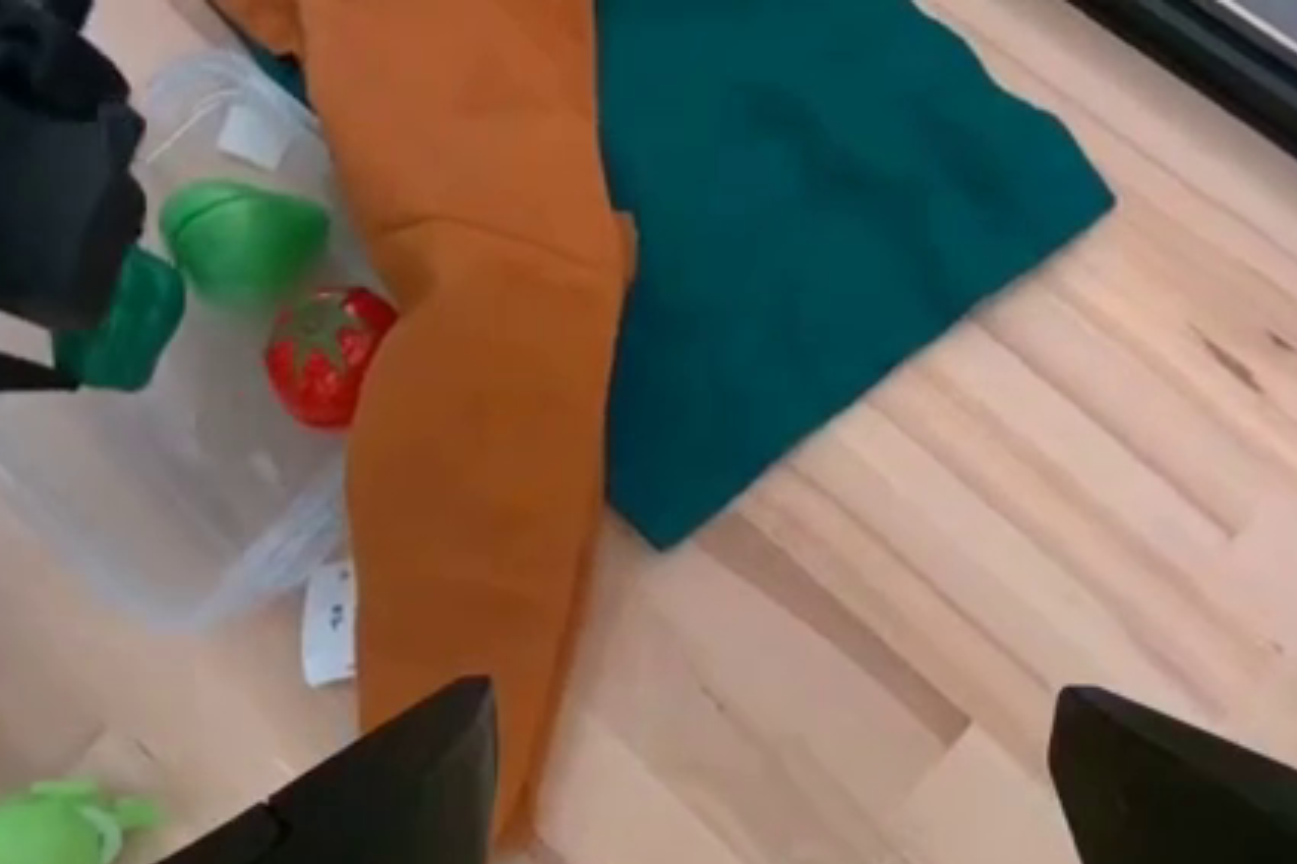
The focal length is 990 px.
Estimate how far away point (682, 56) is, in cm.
41.5
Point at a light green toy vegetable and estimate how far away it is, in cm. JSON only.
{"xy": [16, 859], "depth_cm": 33.9}
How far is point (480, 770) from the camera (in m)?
0.095
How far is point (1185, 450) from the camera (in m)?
0.364
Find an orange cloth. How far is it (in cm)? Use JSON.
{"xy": [450, 77], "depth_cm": 38.5}
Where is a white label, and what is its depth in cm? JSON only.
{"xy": [321, 599], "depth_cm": 38.3}
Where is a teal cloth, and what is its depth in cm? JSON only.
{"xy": [843, 187], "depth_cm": 39.5}
